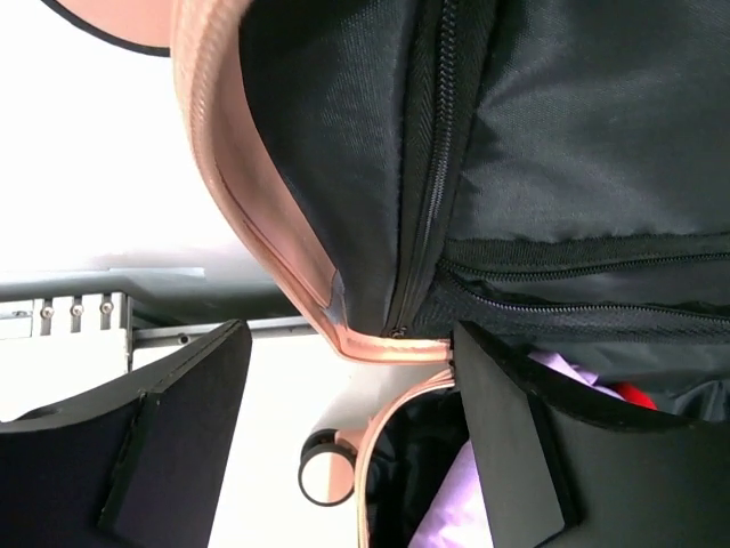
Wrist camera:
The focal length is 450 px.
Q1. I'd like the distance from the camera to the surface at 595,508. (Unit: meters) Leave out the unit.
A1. 0.062

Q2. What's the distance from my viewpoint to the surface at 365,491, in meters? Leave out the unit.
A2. 0.335

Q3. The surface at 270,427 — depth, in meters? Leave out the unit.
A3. 0.450

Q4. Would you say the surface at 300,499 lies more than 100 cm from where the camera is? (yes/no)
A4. No

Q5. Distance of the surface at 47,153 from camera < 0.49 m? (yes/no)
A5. Yes

